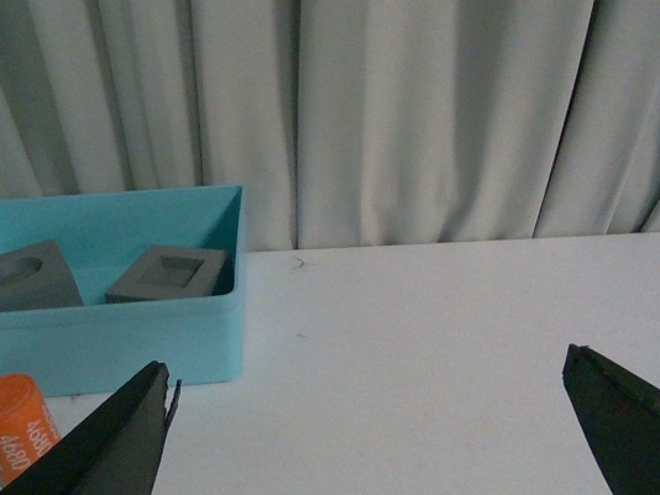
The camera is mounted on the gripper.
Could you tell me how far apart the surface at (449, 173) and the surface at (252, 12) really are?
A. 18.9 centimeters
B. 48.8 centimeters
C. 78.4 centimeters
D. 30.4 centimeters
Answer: D
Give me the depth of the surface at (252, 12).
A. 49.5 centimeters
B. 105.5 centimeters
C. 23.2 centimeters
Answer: A
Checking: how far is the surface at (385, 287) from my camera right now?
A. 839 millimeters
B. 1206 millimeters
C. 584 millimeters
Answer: C
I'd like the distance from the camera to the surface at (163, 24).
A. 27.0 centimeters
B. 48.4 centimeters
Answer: B
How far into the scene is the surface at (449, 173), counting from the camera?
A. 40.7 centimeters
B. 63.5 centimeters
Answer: B
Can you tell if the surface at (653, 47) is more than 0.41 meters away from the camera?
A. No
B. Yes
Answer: B
